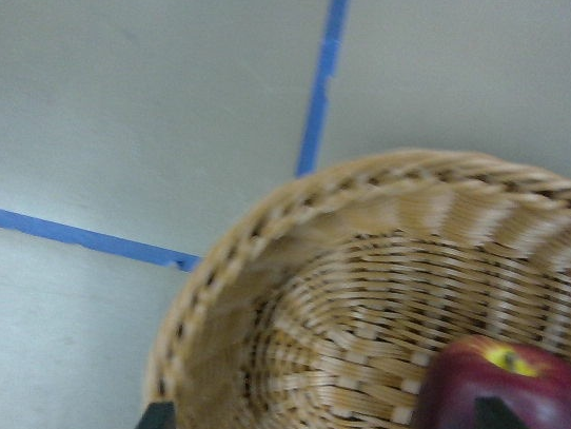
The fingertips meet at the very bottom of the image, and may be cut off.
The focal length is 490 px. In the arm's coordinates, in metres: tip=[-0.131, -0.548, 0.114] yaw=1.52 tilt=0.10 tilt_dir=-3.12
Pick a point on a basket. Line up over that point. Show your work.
Basket: pixel (296, 344)
Going straight down, the gripper lands at: (310, 342)
Offset right in the picture ≈ -0.007 m
Offset up in the picture ≈ 0.000 m
Picture right, in the arm's axes = (cos(yaw), sin(yaw)) = (cos(1.52), sin(1.52)) = (0.051, 0.999)
Picture up, in the arm's axes = (-sin(yaw), cos(yaw)) = (-0.999, 0.051)
Move = offset right · picture right + offset up · picture up = -0.007 · (0.051, 0.999) + 0.000 · (-0.999, 0.051) = (0.000, -0.007) m
Goal = tip + move = (-0.131, -0.548) + (0.000, -0.007) = (-0.131, -0.555) m
Distance to move = √(0.000² + (-0.007)²) = 0.007 m
Lined up to begin with (within 0.02 m)? 0.007 < 0.02, so yes
